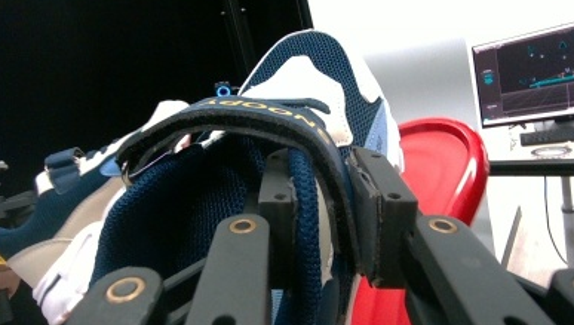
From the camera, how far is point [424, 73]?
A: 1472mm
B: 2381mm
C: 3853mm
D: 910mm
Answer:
A
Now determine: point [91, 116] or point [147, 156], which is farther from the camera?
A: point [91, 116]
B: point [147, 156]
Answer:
A
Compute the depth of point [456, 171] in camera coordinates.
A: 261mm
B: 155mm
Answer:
A
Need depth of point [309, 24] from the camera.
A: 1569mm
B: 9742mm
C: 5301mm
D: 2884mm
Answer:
A
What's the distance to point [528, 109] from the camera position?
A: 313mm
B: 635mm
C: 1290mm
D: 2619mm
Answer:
C
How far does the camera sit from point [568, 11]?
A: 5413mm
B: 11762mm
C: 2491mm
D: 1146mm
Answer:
D
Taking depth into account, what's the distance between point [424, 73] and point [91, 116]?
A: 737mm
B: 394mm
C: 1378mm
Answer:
C
